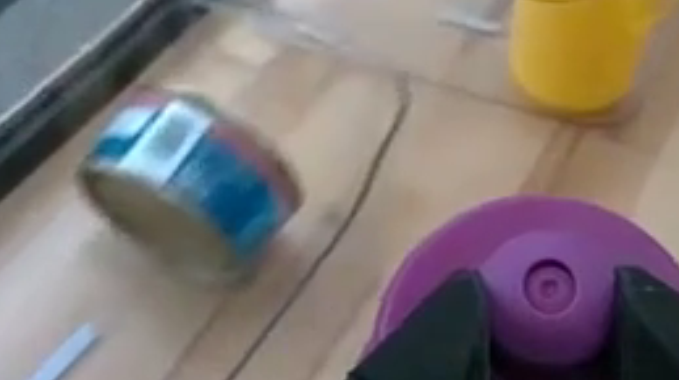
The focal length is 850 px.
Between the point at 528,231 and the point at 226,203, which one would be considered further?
the point at 226,203

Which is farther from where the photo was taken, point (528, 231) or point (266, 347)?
point (266, 347)

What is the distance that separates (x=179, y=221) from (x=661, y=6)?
241 mm

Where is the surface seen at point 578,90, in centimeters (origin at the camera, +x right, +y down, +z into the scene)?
(12.4, -5.2, 42.7)

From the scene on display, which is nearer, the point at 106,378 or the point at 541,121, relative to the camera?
the point at 106,378

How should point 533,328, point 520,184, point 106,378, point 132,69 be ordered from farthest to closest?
1. point 132,69
2. point 520,184
3. point 106,378
4. point 533,328

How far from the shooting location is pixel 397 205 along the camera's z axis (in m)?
0.418

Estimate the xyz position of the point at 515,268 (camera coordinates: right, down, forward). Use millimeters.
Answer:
(21, 9, 101)

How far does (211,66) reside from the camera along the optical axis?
48.5 cm

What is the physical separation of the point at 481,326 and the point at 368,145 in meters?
0.359

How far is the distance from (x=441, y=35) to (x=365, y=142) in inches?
3.64

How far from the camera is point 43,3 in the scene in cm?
186.3

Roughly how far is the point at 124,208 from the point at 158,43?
0.155m

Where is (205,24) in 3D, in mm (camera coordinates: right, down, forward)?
(-75, -96, 506)

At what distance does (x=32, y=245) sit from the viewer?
1.378 feet

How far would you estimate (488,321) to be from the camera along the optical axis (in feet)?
0.308

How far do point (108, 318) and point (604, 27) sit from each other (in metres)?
0.262

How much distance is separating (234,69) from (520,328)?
0.402 m

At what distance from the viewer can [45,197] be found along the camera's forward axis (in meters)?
0.436

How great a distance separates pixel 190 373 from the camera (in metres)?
0.374

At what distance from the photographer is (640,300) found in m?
0.091

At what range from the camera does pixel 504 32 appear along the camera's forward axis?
0.487 meters

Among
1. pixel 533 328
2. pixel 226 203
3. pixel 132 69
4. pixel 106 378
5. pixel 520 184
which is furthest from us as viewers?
pixel 132 69
